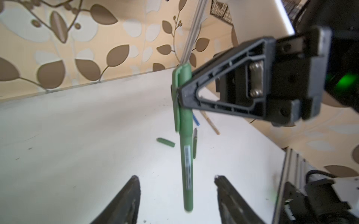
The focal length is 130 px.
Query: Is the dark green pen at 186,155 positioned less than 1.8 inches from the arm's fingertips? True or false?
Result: True.
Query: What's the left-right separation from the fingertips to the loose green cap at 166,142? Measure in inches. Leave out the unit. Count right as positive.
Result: -1.5
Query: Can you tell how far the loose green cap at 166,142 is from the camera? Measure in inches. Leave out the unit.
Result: 15.9
